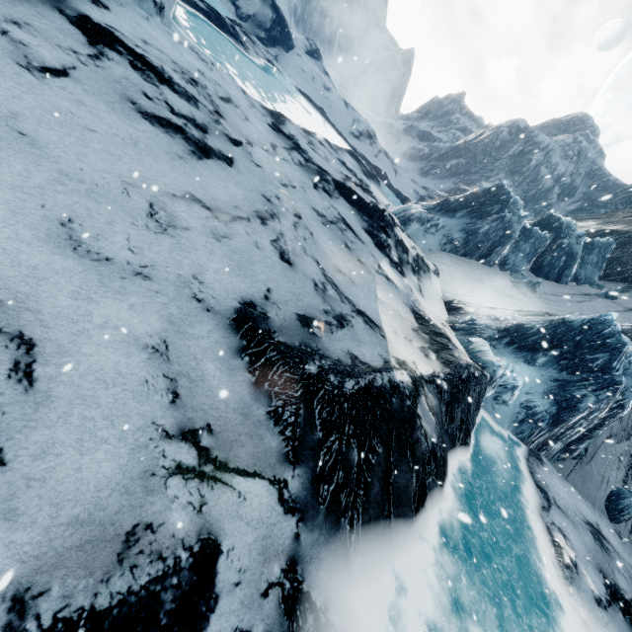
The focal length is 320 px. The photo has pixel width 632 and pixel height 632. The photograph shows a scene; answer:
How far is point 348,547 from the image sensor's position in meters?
4.73

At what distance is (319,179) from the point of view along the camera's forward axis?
1441 centimetres

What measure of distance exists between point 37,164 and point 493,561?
1207 cm

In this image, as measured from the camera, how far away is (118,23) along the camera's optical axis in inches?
365

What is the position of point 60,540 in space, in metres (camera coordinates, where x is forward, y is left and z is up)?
(2.57, 2.08, -1.83)

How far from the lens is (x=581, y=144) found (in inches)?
2472

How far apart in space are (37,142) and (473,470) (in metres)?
12.6

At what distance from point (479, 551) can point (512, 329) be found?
11561mm

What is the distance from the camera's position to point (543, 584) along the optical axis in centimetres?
830

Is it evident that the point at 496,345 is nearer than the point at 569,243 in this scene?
Yes

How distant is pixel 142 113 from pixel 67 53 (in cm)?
160

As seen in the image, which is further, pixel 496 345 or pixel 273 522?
pixel 496 345

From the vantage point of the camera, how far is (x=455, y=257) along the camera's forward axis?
78.2ft

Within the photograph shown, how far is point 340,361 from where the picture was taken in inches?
244

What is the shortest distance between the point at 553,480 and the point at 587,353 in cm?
674

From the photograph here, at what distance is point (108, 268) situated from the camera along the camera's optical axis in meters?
4.52

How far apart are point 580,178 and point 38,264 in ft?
282

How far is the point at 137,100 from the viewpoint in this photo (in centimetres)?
762

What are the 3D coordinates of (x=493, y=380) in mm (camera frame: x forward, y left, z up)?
(12938, -7257, -2648)

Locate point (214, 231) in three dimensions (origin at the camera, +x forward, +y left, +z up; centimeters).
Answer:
(668, 214, 178)

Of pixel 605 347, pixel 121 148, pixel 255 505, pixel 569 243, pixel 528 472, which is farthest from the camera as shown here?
pixel 569 243

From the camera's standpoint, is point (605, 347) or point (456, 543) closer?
point (456, 543)

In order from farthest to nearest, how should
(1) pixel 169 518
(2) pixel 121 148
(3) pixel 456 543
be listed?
(3) pixel 456 543 → (2) pixel 121 148 → (1) pixel 169 518
